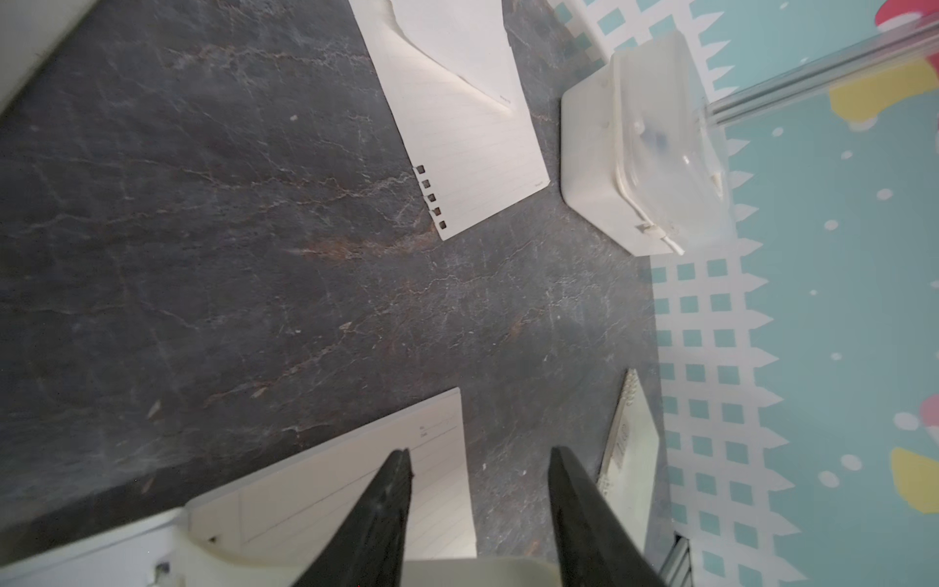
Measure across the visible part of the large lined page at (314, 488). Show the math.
Physical size ≈ 15.2 cm
Edges: (188, 503), (467, 472)
Apparent size = sqrt((467 - 188)^2 + (503 - 472)^2) = 281 px
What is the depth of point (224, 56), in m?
0.149
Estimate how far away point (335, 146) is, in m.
0.184
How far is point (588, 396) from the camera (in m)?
0.375
